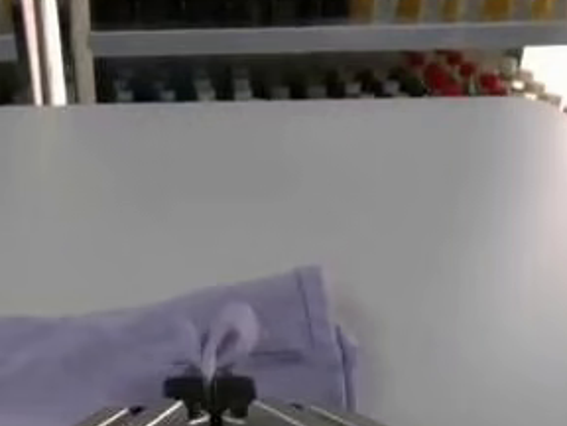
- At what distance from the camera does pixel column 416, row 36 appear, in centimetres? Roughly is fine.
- That's 109 centimetres.
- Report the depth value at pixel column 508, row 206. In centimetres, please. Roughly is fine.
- 42 centimetres or so.
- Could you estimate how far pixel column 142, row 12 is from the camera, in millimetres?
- Looks like 1023 millimetres.
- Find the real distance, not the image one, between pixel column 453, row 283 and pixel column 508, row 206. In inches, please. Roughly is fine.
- Roughly 4 inches.
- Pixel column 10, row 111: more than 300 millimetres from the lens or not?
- Yes.
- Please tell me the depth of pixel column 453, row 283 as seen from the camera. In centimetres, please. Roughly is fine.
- About 34 centimetres from the camera.
